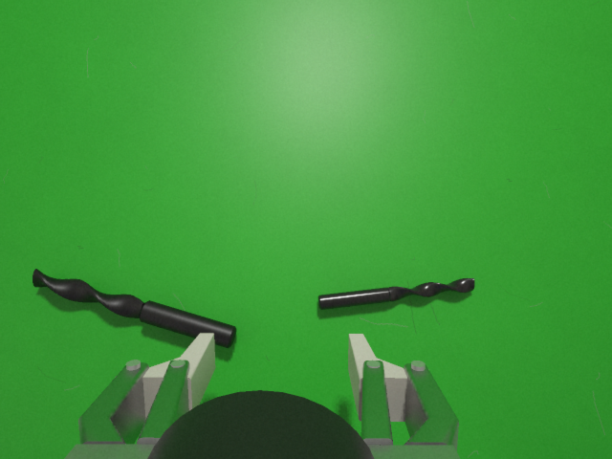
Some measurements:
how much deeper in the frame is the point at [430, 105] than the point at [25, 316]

1.4in, approximately.

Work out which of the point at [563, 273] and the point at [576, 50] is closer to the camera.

The point at [563, 273] is the nearer one.

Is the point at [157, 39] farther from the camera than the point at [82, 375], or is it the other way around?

Farther: the point at [157, 39]

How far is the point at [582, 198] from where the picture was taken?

Somewhere near 8.8in.

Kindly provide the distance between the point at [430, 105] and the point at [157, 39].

It comes to 6.5in.

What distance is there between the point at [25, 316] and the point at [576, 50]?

Around 13.5in, point to point.

